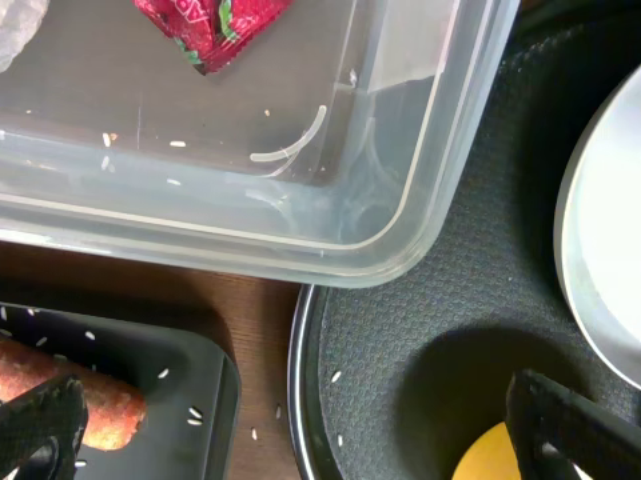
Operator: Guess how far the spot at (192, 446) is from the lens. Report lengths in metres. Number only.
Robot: 0.216
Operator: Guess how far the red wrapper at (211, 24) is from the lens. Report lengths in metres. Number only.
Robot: 0.163
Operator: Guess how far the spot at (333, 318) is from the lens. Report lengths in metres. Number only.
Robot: 0.209
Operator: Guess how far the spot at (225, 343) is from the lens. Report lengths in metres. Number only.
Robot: 0.209
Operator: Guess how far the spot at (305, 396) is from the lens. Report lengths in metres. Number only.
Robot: 0.205
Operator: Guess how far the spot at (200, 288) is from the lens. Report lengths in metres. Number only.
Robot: 0.202
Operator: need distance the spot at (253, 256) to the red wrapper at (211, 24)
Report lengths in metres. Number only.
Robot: 0.109
